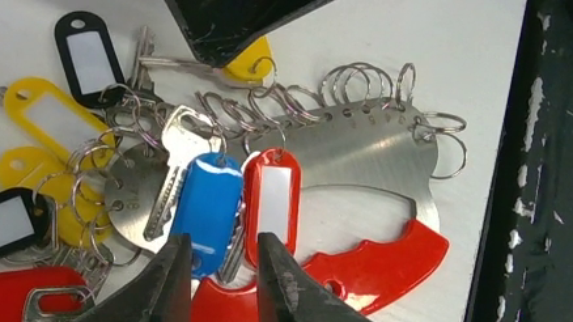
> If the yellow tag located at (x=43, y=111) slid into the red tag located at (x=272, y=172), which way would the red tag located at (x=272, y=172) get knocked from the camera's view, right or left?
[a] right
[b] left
[a]
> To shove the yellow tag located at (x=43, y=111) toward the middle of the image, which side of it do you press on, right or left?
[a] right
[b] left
[b]
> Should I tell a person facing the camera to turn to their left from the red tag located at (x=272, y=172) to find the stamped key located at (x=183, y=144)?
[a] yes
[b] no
[b]
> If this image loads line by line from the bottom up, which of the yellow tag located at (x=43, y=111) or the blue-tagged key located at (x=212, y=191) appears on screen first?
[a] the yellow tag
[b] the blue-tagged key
[b]
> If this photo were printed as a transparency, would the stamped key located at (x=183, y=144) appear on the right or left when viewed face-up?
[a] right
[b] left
[b]
